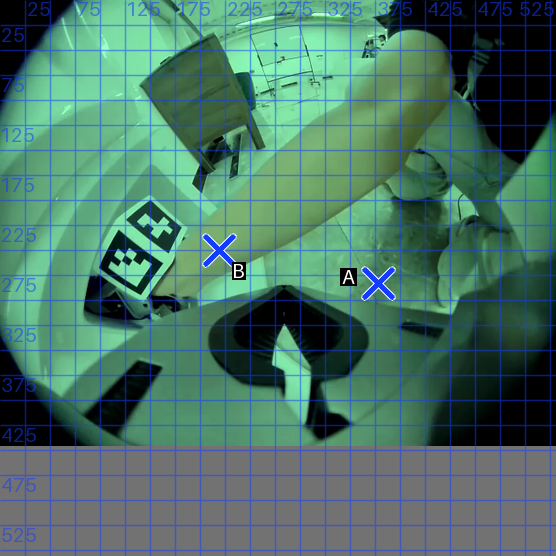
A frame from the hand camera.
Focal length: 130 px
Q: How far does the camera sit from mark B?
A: around 4.5 in
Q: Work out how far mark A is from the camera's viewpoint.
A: around 10.6 in
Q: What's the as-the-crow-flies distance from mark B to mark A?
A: around 14.4 in
